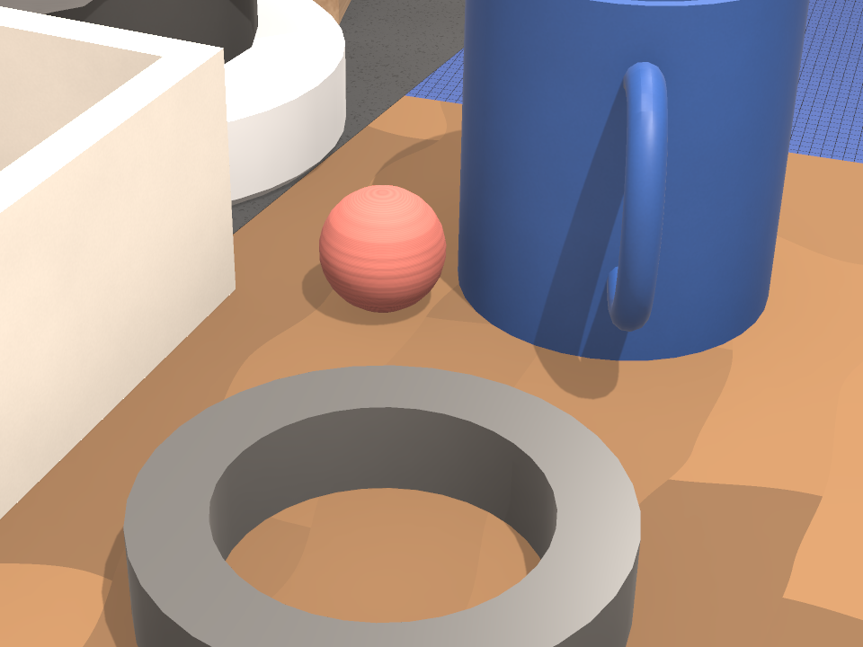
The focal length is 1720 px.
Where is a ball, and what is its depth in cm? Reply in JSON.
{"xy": [382, 248], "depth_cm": 46.9}
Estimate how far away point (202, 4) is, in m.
0.536
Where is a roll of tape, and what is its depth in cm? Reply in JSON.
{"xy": [373, 448], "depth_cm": 41.5}
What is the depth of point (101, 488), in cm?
42.0
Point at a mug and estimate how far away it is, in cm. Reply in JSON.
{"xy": [573, 169], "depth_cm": 44.5}
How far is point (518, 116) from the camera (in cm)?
44.8
